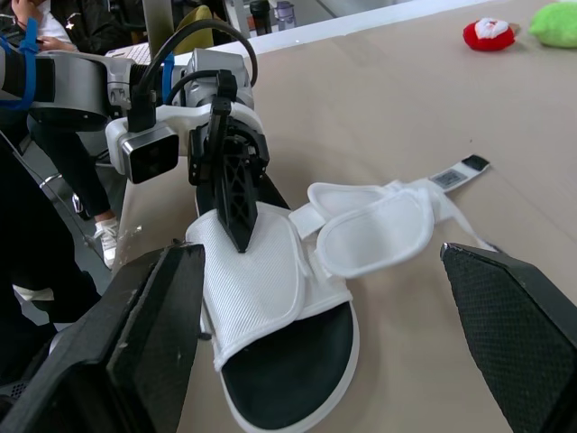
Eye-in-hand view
So which is further, the point at (360, 198) or the point at (334, 167)? Format: JSON
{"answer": "point at (334, 167)"}
What is the depth value of the point at (29, 94)? (in centimetres) Format: JSON
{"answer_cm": 30}
Which is the far one, the point at (501, 379) or the point at (296, 366)? Format: JSON
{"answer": "point at (296, 366)"}
From where this photo was taken, how far away is the point at (387, 91)? (in centimetres) Format: JSON
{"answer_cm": 48}
depth of the point at (131, 76)
(in centimetres) Format: JSON
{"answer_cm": 32}
How far would I have to move to get from the point at (334, 167) to the point at (296, 366) in a straight line? (in centimetres) Format: JSON
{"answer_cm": 23}
What's the 3D distance the point at (131, 76) to the point at (501, 379)? (in centimetres) Format: JSON
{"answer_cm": 36}
